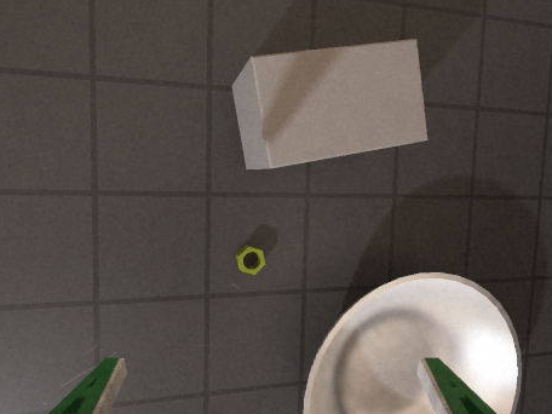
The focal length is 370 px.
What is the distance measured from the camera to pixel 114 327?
6.85 inches

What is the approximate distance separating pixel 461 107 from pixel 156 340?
21.0 cm

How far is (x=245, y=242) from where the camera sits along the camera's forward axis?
0.187m

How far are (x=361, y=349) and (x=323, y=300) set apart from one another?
0.117 ft

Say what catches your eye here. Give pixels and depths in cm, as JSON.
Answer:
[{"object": "bowl", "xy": [390, 350], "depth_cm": 21.2}, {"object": "box", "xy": [329, 103], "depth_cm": 14.1}, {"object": "nut", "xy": [256, 265], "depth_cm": 18.6}]

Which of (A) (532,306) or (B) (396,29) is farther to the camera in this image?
(A) (532,306)

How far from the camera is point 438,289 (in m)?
0.200

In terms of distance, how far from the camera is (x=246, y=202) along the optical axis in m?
0.186

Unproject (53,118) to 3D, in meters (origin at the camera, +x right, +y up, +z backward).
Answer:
(-0.098, 0.039, -0.159)

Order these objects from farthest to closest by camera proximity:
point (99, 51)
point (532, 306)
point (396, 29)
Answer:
point (532, 306), point (396, 29), point (99, 51)

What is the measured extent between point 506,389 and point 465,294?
0.201 ft

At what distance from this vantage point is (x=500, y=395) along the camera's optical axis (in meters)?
0.209

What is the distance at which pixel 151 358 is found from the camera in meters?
0.180

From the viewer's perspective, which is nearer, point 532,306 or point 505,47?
point 505,47

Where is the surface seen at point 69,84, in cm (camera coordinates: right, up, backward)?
(-9.2, 5.4, -16.0)

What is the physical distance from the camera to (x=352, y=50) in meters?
0.142

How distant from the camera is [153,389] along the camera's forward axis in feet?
0.596
